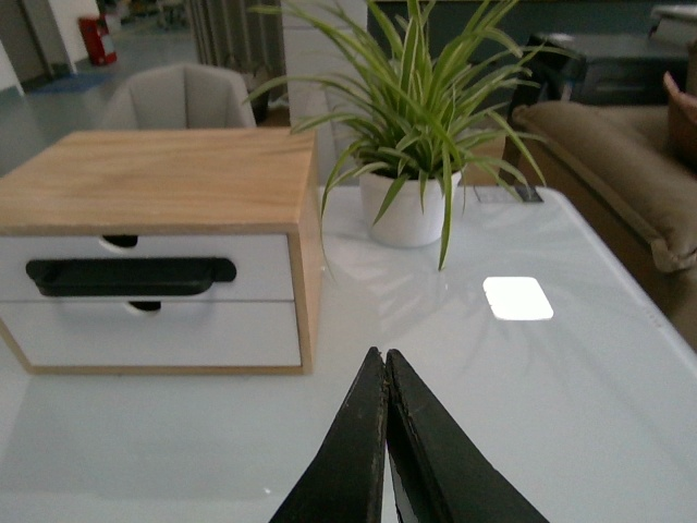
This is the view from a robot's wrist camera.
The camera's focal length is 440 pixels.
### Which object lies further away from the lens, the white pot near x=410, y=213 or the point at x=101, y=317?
The white pot near x=410, y=213

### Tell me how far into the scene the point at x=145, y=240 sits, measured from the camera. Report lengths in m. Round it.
0.41 metres

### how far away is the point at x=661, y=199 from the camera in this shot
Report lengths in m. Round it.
1.00 metres

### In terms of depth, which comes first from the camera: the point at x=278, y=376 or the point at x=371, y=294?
The point at x=278, y=376

